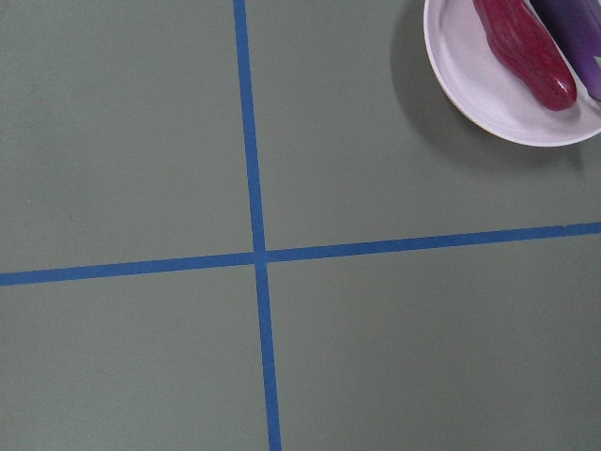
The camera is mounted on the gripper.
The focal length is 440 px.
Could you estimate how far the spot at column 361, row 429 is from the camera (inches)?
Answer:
14.6 in
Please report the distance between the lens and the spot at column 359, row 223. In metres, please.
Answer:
0.375 m
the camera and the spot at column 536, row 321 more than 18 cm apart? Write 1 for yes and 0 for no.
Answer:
1
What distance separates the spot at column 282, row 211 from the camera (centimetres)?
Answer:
37.1 cm
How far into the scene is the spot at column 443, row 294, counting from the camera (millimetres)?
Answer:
378 mm
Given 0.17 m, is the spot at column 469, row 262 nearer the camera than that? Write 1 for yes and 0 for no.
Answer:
0
